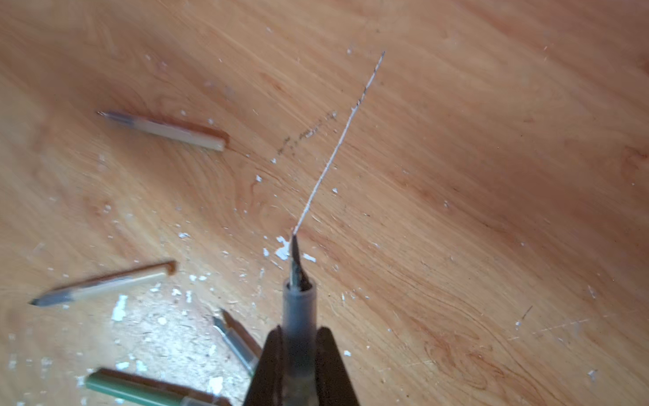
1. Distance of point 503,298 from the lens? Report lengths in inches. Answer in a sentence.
It's about 9.1 inches away.
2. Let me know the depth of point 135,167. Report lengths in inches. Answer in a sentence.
I'd estimate 9.7 inches.
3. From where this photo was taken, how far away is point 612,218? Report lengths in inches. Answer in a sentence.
It's 9.1 inches away.
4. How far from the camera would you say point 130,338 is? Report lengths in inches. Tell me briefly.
Somewhere near 9.3 inches.
